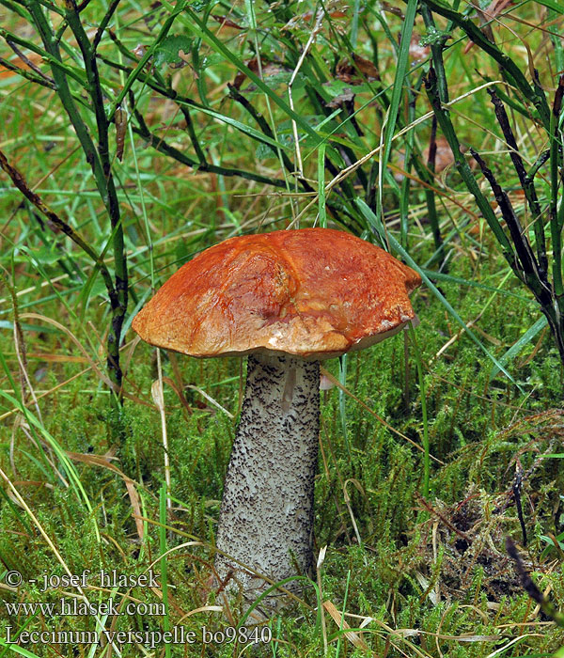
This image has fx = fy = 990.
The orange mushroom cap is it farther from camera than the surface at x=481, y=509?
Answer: no
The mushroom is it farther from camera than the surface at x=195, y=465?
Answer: no
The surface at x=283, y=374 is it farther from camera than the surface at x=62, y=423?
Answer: no
